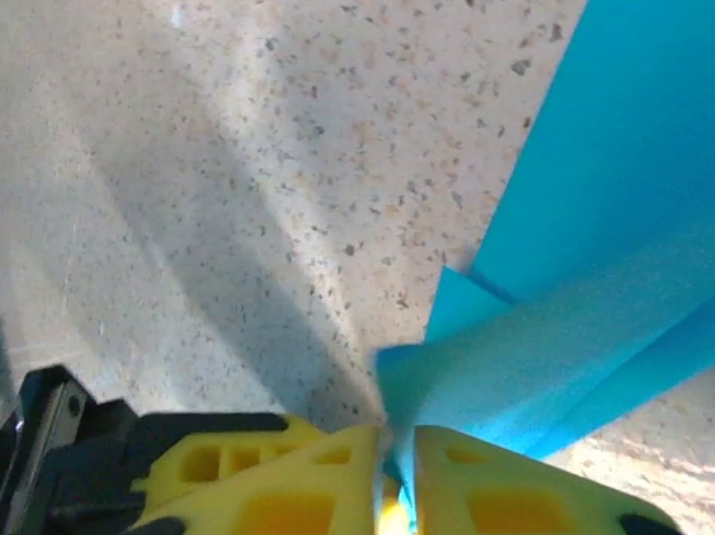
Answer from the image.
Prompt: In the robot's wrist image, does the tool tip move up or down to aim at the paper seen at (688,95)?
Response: up

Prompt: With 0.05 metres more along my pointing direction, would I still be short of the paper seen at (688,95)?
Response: no

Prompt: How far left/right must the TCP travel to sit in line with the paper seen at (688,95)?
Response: right by 0.05 metres

